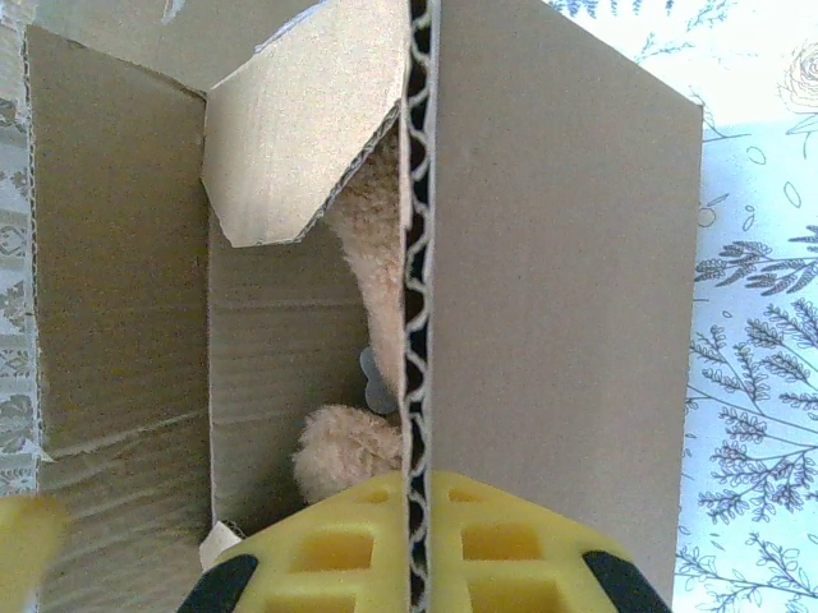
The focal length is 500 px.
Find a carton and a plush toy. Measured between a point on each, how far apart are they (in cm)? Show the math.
Carton: at (200, 313), depth ≈ 20.9 cm
Plush toy: at (350, 443), depth ≈ 18.7 cm
Gap across the image ≈ 8.2 cm
Depth gap = 20.9 − 18.7 = 2.2 cm
Distance = √(gap across the image² + depth gap²) = √(8.2² + 2.2²) = 8.5 cm
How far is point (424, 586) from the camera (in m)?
0.06
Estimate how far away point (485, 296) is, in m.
0.12
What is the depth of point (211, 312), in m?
0.21
